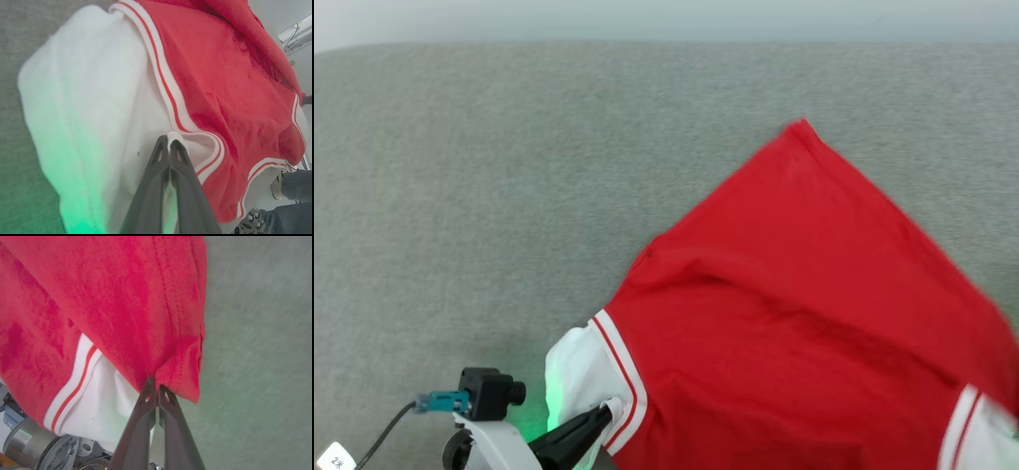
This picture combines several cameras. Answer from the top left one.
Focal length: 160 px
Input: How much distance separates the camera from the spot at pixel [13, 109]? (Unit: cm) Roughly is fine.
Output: 8 centimetres
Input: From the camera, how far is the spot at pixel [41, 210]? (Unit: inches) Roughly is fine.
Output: 3 inches
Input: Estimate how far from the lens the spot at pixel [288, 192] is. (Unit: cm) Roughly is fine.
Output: 84 centimetres
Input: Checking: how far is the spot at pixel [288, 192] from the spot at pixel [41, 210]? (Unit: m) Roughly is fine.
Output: 1.19 metres
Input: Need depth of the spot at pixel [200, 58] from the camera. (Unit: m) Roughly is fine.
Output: 0.16 metres
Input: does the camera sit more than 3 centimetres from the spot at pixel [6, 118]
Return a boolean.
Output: True
